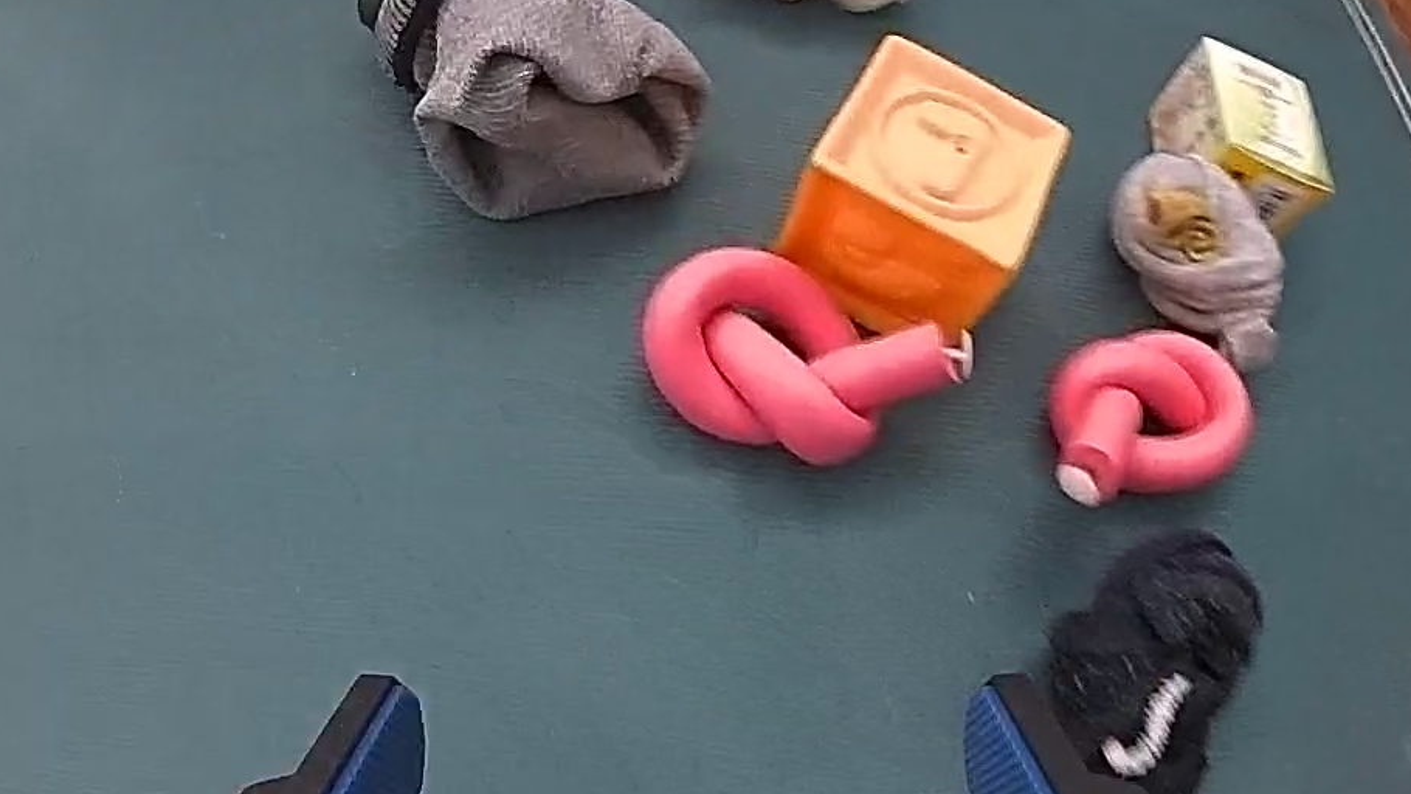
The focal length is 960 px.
I'm wondering how far the orange cube at x=931, y=174 is from the yellow cube at x=1224, y=104. Use centimeters.
12.6 centimeters
What's nearer the camera in this picture, the orange cube at x=931, y=174 or the yellow cube at x=1224, y=104?
the orange cube
Find the true width of the orange cube at x=931, y=174. Use centimeters.
5.5 centimeters
